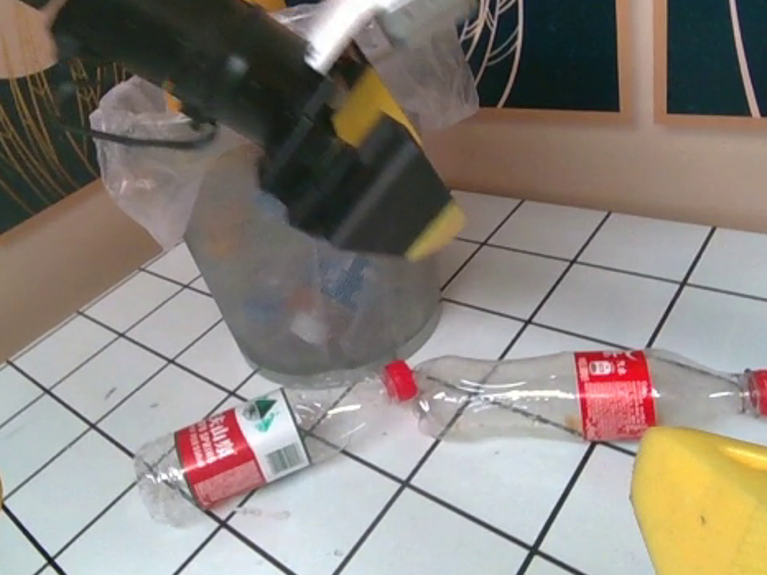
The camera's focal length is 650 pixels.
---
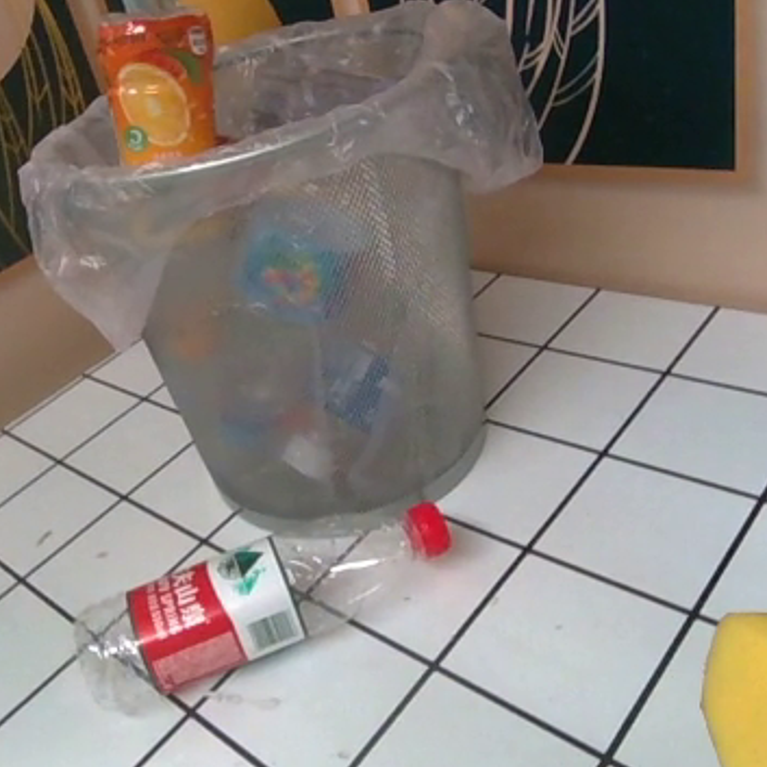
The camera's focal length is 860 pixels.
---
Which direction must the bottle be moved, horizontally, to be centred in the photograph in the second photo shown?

right

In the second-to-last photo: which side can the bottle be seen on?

left

